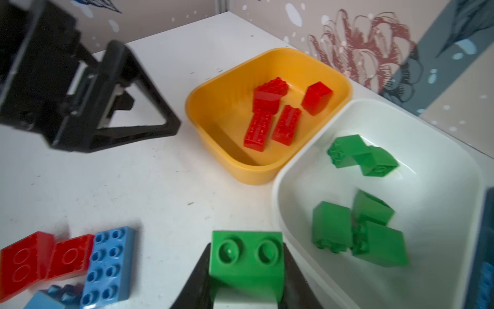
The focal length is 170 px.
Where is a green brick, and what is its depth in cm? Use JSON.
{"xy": [247, 256], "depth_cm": 6.8}
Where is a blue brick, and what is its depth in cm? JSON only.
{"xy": [107, 286], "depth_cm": 16.5}
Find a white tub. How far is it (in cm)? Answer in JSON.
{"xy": [433, 190], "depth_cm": 23.3}
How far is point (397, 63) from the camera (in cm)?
35.7
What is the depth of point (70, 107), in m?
0.099
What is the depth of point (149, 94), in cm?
12.9
